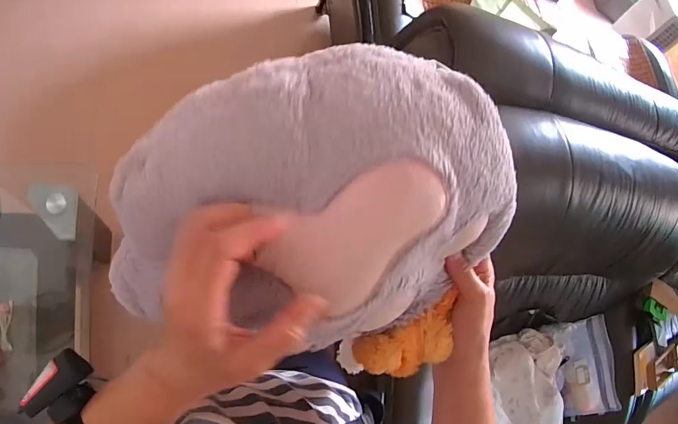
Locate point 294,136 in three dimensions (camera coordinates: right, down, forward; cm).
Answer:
(-2.7, -4.6, 25.4)

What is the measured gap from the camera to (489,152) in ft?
0.953

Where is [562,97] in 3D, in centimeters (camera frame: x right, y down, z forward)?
(49.5, -22.7, 79.9)

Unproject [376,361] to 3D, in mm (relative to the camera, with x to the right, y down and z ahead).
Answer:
(38, 129, 357)

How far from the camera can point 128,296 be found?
33.5 centimetres

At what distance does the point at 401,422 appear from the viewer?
835mm

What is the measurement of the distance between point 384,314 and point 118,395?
212mm

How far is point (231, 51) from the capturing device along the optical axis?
1625 millimetres

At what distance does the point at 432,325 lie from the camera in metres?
0.372

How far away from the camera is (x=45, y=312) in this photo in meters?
1.719

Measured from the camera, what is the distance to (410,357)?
36.8 centimetres

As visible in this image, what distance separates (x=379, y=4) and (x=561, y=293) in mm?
967

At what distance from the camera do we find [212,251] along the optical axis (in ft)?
0.751

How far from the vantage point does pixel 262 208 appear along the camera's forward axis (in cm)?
26.9
